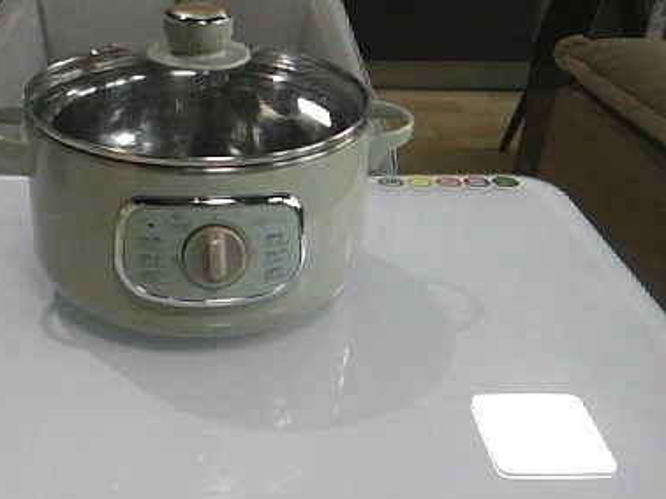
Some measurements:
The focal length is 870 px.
Prompt: Left or right: in which direction does the lid need to move to be horizontally centred, with the camera kept still?
Response: right

Prompt: Relative to the electric pot at column 196, row 164, how far left/right, up/down and forward/back is the lid at column 203, row 99, using the camera's directions? (Unit: centimeters)
Response: right by 0.2 cm; up by 5.5 cm; forward by 5.5 cm

Prompt: width of the electric pot at column 196, row 164 more than 41 cm?
Response: no

